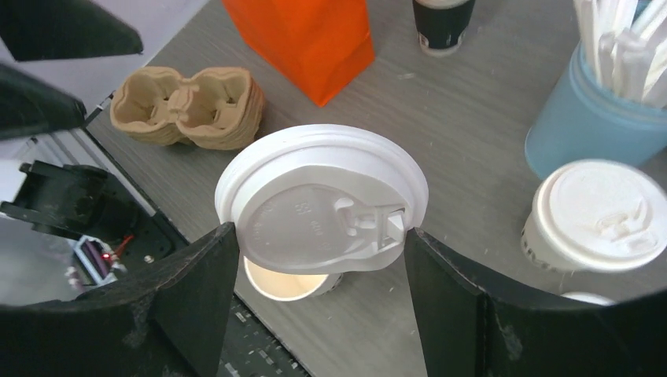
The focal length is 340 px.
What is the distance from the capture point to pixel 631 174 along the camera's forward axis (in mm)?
259

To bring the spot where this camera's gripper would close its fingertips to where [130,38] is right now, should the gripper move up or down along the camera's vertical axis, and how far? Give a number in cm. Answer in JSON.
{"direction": "up", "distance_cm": 11.3}

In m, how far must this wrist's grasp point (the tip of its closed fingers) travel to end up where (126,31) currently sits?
0.175

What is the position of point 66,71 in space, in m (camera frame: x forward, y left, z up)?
(0.610, 0.477, 0.220)

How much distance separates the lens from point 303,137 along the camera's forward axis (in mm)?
127

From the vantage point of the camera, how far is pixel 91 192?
1.324ft

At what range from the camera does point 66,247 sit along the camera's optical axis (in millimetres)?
519

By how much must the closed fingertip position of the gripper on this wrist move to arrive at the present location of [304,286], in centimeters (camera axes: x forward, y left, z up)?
(17.5, 2.0, -7.1)

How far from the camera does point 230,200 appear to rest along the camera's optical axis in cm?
13.5

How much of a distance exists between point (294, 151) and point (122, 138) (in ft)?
1.868

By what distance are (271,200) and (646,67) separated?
0.246 m

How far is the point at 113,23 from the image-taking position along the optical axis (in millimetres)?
199

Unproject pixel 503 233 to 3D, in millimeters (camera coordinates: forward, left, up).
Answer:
(378, -194, -46)

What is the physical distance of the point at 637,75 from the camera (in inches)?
8.57

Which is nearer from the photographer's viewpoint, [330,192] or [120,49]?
[330,192]

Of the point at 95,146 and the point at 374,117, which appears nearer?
the point at 374,117

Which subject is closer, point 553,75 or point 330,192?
point 330,192

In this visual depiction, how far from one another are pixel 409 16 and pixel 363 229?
0.485 meters

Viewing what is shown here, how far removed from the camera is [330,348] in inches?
14.93

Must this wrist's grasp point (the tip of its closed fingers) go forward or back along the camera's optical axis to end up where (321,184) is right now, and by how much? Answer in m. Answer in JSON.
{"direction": "back", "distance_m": 0.022}

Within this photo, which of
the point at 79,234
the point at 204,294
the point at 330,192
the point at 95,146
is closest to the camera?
the point at 204,294

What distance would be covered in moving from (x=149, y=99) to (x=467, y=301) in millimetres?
546

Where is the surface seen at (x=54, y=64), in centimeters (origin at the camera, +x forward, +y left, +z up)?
(58.9, 48.1, 22.6)

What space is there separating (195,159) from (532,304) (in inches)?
20.57

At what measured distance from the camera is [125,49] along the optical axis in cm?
20.8

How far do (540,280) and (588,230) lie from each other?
12.1 centimetres

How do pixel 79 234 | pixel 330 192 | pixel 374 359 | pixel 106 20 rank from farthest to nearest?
pixel 79 234 → pixel 374 359 → pixel 106 20 → pixel 330 192
